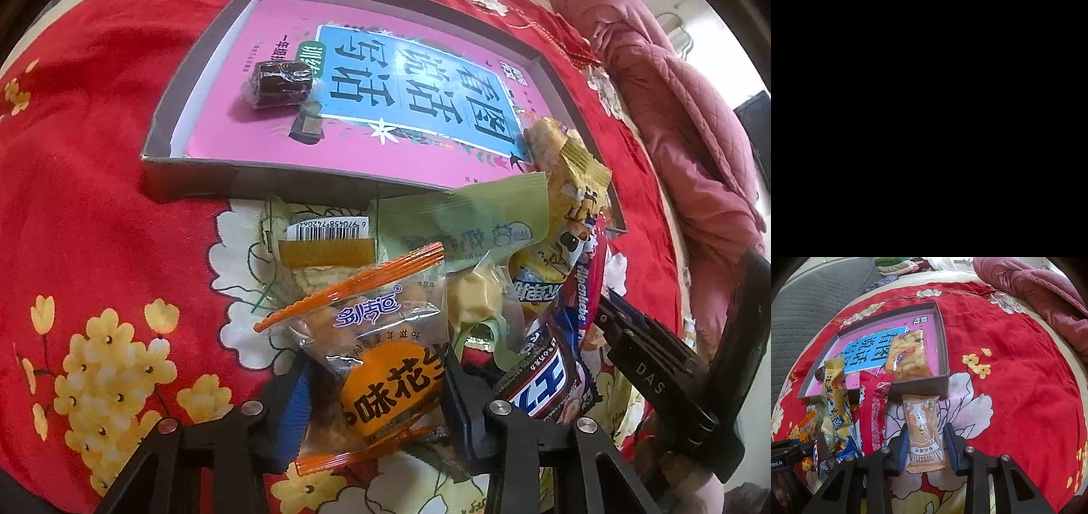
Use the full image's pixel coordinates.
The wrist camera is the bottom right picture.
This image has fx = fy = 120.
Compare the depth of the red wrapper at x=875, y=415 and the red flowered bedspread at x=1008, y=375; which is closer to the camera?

The red wrapper

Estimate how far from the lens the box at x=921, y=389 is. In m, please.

Around 0.118 m

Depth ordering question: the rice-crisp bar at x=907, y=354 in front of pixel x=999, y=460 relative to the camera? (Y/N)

N

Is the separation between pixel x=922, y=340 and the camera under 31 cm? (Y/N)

Y

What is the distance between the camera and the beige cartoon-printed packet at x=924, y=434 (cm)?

Around 10.3 cm

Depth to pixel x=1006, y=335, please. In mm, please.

Around 170 mm

